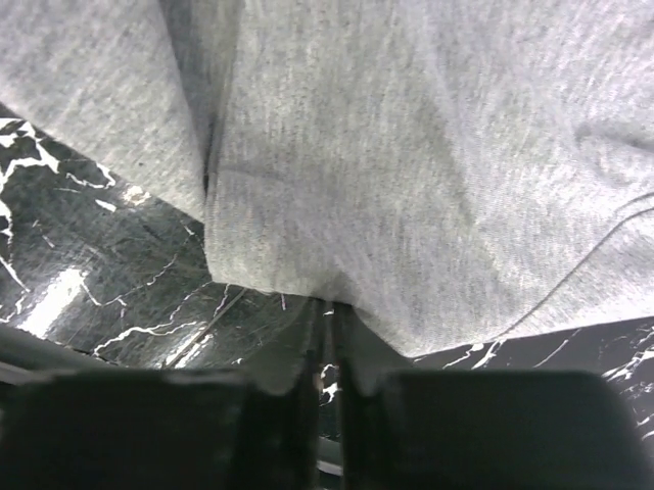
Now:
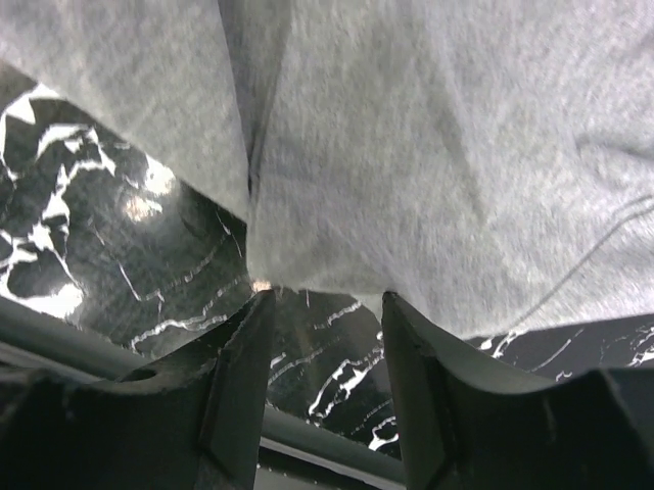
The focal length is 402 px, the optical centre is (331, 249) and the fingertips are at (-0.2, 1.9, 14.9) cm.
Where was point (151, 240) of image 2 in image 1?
[107, 243]
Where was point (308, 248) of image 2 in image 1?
[274, 252]
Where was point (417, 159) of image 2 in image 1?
[396, 154]
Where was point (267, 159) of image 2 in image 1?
[226, 154]
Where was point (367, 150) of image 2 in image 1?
[339, 144]
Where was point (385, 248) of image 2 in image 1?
[363, 252]
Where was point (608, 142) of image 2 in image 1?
[611, 133]
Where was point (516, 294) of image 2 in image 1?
[507, 300]
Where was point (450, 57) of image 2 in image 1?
[431, 38]
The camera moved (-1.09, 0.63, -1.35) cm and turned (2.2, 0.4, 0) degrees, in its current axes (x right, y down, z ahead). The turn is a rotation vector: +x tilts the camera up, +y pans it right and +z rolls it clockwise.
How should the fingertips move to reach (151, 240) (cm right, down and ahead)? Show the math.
Same point in image 1: (107, 243)
Lens distortion: small
With the camera's turn undone = (107, 243) rotated by (-2.2, -0.4, 0) degrees = (103, 258)
Disparity in x = 103 − 151 = -48 px
Pixels from centre = 103 − 331 = -228 px
Depth = (focal length × move right − pixels from centre × move ahead) ÷ disparity = (402 × (-1.09) − (-228) × (-1.35)) ÷ (-48) = (-438.18 − 307.8) ÷ (-48) = -745.98 ÷ (-48) = 15.5 cm
Right of the camera = (x − centre x) × depth ÷ focal length = (151 − 331) × 15.5 ÷ 402 = -6.9 cm
Down from the camera = (y − centre y) × depth ÷ focal length = (240 − 249) × 15.5 ÷ 402 = -0.3 cm
From the fingertips = (right, down, depth) − fingertips = (-6.9, -0.3, 15.5) − (-0.2, 1.9, 14.9) = (-6.7, -2.2, 0.6) cm
Would closing now pinch that exact spot? no
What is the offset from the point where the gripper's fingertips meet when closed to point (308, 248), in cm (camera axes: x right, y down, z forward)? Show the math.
Same point in image 1: (274, 252)
Lens distortion: small
With the camera's turn undone = (274, 252) rotated by (-2.2, -0.4, 0) degrees = (271, 267)
Disparity in x = 271 − 308 = -37 px
Pixels from centre = 271 − 331 = -60 px
Depth = (focal length × move right − pixels from centre × move ahead) ÷ disparity = (402 × (-1.09) − (-60) × (-1.35)) ÷ (-37) = (-438.18 − 81) ÷ (-37) = -519.18 ÷ (-37) = 14.0 cm
Right of the camera = (x − centre x) × depth ÷ focal length = (308 − 331) × 14.0 ÷ 402 = -0.8 cm
Down from the camera = (y − centre y) × depth ÷ focal length = (248 − 249) × 14.0 ÷ 402 = 0.0 cm
From the fingertips = (right, down, depth) − fingertips = (-0.8, 0.0, 14.0) − (-0.2, 1.9, 14.9) = (-0.6, -1.9, -0.9) cm
Would closing now pinch that exact spot? no
